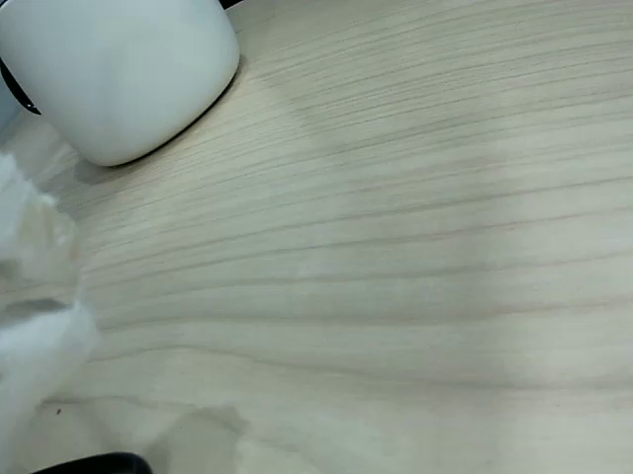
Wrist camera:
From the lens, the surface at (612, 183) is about 3.6 inches away.
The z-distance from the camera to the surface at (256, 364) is 4.1 inches.
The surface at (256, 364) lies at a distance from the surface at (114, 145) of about 4.9 inches.
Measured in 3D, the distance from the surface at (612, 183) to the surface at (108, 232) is 5.8 inches.
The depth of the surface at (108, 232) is 6.9 inches.
